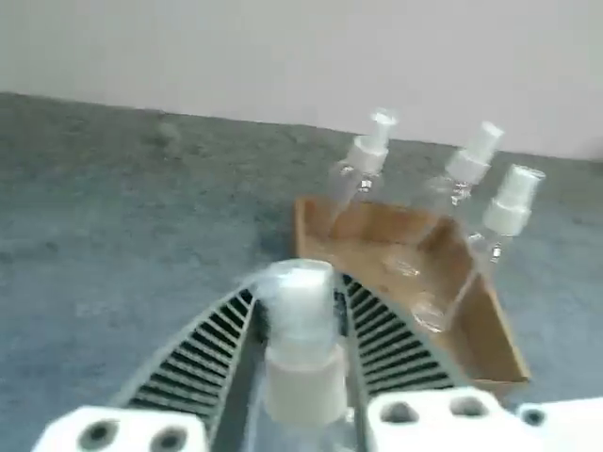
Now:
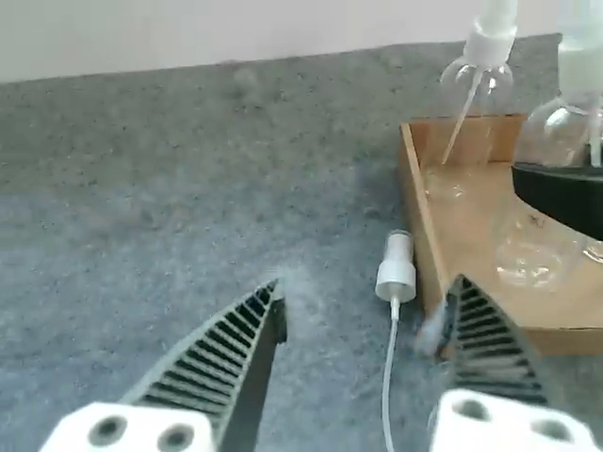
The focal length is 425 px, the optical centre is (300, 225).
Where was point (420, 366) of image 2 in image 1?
hidden
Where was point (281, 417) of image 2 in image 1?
hidden
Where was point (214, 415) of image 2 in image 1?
on the gripper
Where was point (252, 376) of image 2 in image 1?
on the gripper
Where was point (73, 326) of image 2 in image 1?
out of view
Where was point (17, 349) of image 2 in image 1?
out of view
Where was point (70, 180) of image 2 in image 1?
out of view
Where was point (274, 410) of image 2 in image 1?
hidden
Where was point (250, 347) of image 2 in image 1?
on the gripper
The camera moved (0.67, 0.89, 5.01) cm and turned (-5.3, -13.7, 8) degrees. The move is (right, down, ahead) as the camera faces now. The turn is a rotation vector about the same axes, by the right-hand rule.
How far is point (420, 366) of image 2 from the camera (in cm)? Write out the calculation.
Same point in image 1: hidden, so can't triangulate
Depth by eye ≈ 22.9 cm
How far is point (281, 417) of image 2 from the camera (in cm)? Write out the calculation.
Same point in image 1: hidden, so can't triangulate
Depth by eye ≈ 21.6 cm
